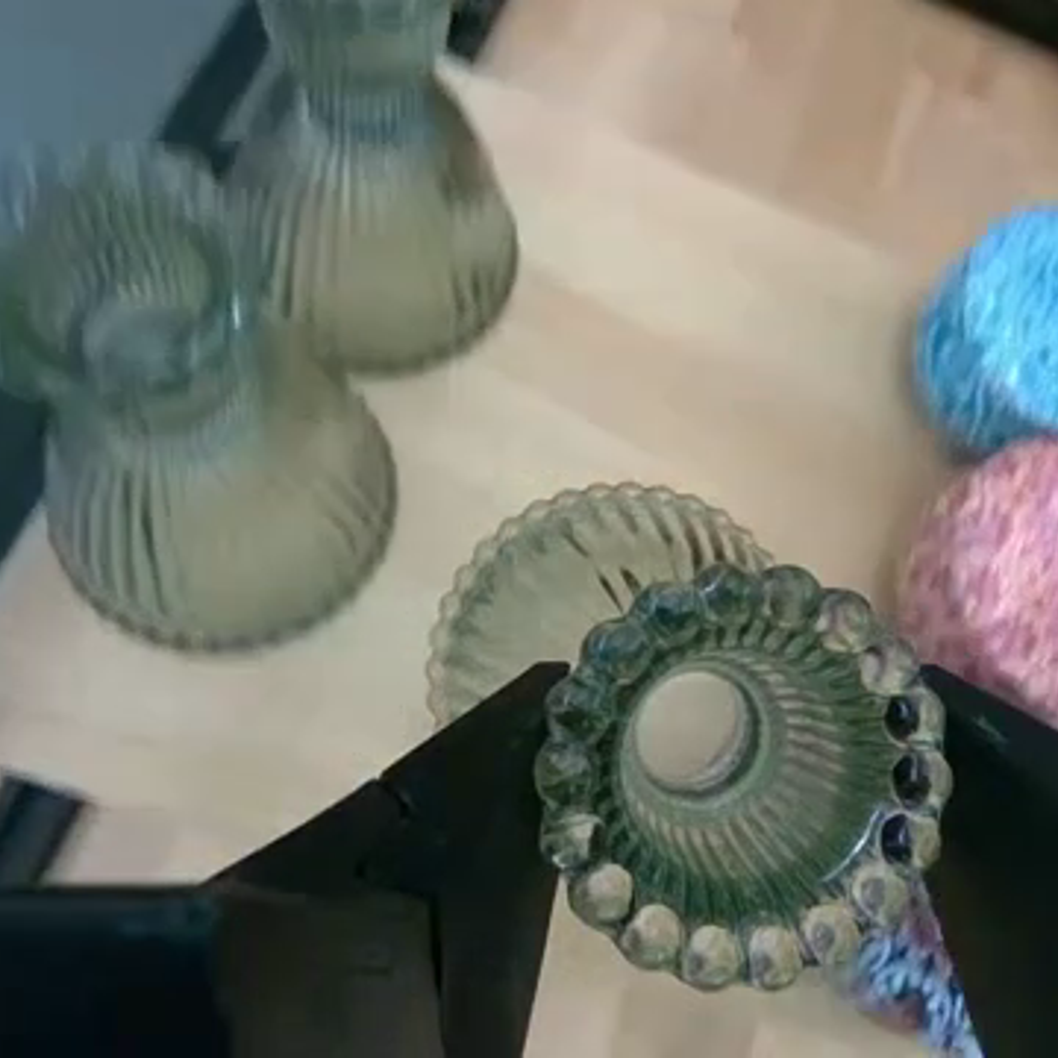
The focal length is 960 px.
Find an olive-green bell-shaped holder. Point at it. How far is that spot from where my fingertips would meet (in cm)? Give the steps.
Where the fingertips would meet: at (731, 706), depth ≈ 11.0 cm
Olive-green bell-shaped holder: at (695, 706), depth ≈ 9.4 cm
Ahead = object depth − fingertip depth = 9.4 − 11.0 = -1.6 cm
Right of the fingertips ≈ -0.5 cm
Down from the fingertips ≈ -0.3 cm
Straight-line distance = √(ahead² + right² + down²) = √((-1.6)² + (-0.5)² + (-0.3)²) = 1.7 cm
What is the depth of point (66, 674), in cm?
18.5
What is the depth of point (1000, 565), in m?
0.20
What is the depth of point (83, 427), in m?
0.15
